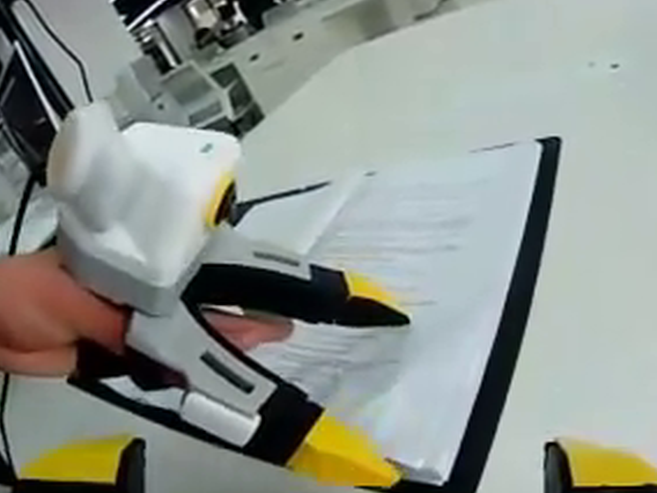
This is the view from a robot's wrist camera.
depth to the point at (35, 318) = 19.8 cm
depth of the point at (264, 197) = 62.1 cm
range to the point at (246, 75) = 302.4 cm
the point at (639, 413) distance from viewpoint = 17.7 cm
depth separation the point at (158, 473) to the point at (10, 65) = 29.8 cm
